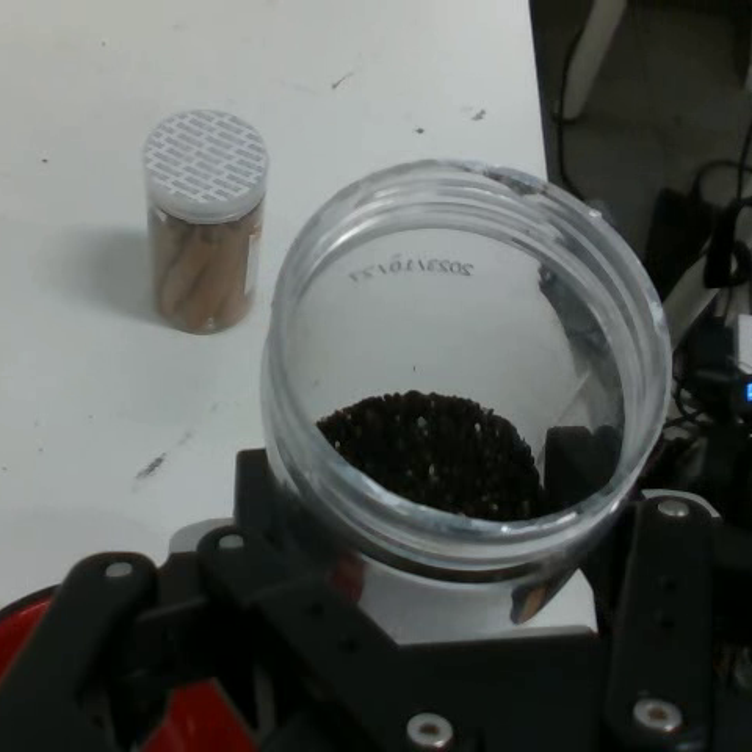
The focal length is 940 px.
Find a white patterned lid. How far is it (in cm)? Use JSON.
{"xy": [204, 155], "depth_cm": 47.8}
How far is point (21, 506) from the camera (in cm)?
50.2
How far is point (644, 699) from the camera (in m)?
0.099
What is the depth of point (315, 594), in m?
0.119
